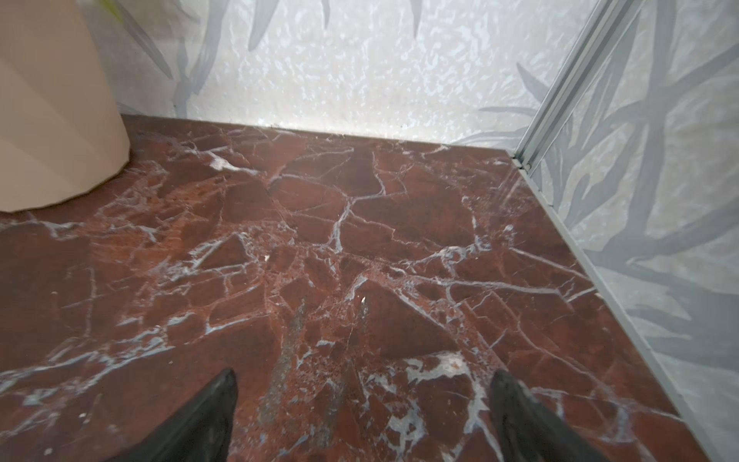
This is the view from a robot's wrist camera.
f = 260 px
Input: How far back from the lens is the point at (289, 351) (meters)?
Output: roughly 0.204 meters
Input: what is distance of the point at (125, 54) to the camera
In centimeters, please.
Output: roughly 38.4 centimeters
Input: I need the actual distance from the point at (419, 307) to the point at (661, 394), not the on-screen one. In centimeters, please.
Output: roughly 20.2 centimeters
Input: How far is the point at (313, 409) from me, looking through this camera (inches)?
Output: roughly 7.1 inches
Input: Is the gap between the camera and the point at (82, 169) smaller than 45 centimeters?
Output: yes
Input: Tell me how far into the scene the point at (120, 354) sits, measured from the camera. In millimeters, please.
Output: roughly 190 millimeters
